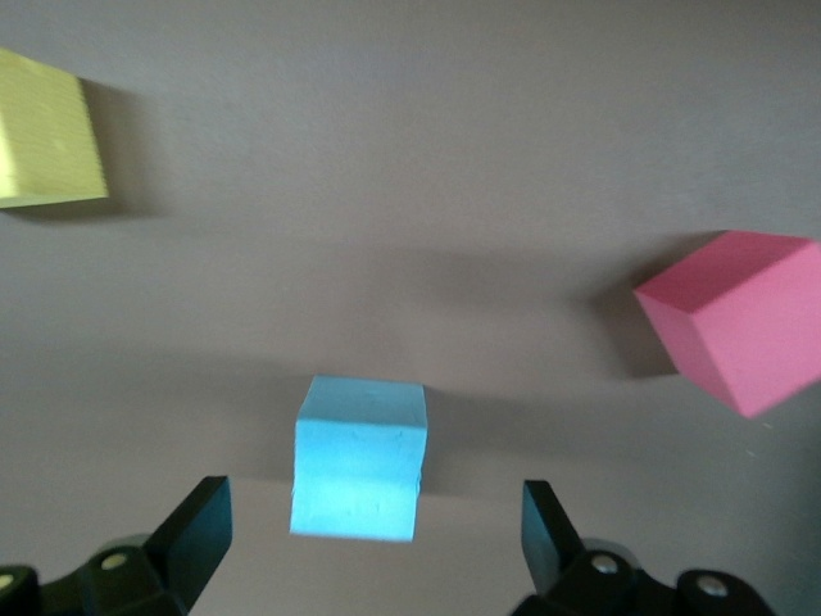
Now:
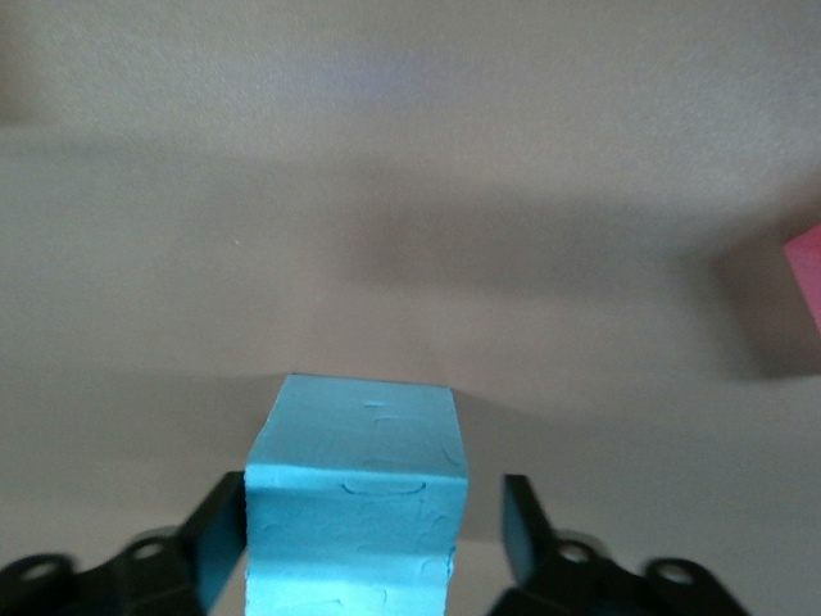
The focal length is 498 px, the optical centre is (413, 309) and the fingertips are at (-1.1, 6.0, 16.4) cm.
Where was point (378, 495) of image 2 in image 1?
[374, 439]
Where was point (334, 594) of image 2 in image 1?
[347, 505]
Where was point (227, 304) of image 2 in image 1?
[277, 329]
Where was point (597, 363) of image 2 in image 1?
[519, 366]
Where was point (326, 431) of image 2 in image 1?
[342, 405]
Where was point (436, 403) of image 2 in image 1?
[412, 393]
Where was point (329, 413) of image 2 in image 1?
[343, 396]
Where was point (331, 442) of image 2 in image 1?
[346, 410]
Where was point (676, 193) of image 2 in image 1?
[565, 252]
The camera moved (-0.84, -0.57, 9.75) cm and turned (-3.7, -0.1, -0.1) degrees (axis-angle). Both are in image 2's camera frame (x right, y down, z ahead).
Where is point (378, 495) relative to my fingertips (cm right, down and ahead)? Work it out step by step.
In image 1: (374, 439)
Lens distortion: small
Without the rotation = (374, 439) rotated by (3.7, 0.1, 0.1) degrees = (375, 405)
Disparity in y = 405 − 495 = -90 px
Pixels from centre = 405 − 309 = 96 px
Depth = (focal length × move down − pixels from centre × move ahead) ÷ disparity = (498 × (-0.57) − 96 × 9.75) ÷ (-90) = (-283.86 − 936) ÷ (-90) = -1219.86 ÷ (-90) = 13.6 cm
Right of the camera = (x − centre x) × depth ÷ focal length = (378 − 413) × 13.6 ÷ 498 = -1.0 cm
Down from the camera = (y − centre y) × depth ÷ focal length = (495 − 309) × 13.6 ÷ 498 = 5.1 cm
From the fingertips = (right, down, depth) − fingertips = (-1.0, 5.1, 13.6) − (-1.1, 6.0, 16.4) = (0.1, -0.9, -2.8) cm
Would the fingertips close on that exact spot? maybe
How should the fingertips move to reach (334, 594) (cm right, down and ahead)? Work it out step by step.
In image 1: (347, 505)
Lens distortion: small
Without the rotation = (347, 505) rotated by (3.7, 0.1, 0.1) degrees = (349, 469)
Disparity in y = 469 − 594 = -125 px
Pixels from centre = 469 − 309 = 160 px
Depth = (focal length × move down − pixels from centre × move ahead) ÷ disparity = (498 × (-0.57) − 160 × 9.75) ÷ (-125) = (-283.86 − 1560) ÷ (-125) = -1843.86 ÷ (-125) = 14.8 cm
Right of the camera = (x − centre x) × depth ÷ focal length = (334 − 413) × 14.8 ÷ 498 = -2.3 cm
Down from the camera = (y − centre y) × depth ÷ focal length = (594 − 309) × 14.8 ÷ 498 = 8.5 cm
From the fingertips = (right, down, depth) − fingertips = (-2.3, 8.5, 14.8) − (-1.1, 6.0, 16.4) = (-1.2, 2.5, -1.6) cm
Would the fingertips close on that exact spot? no
